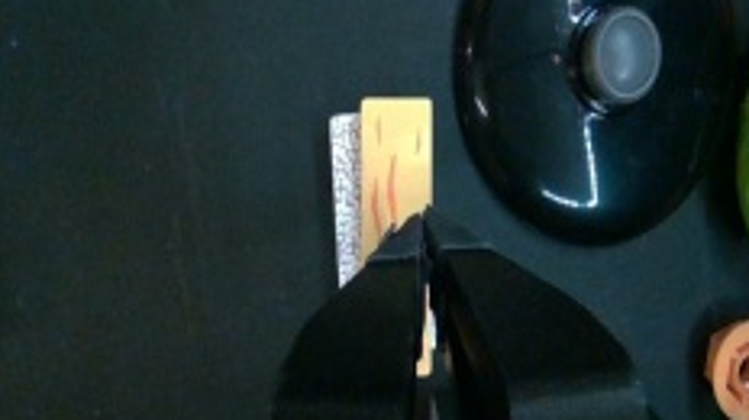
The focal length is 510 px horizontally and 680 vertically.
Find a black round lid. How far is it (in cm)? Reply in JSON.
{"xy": [592, 63], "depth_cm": 19.1}
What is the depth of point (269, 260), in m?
0.222
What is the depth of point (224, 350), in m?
0.222
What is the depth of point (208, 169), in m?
0.220
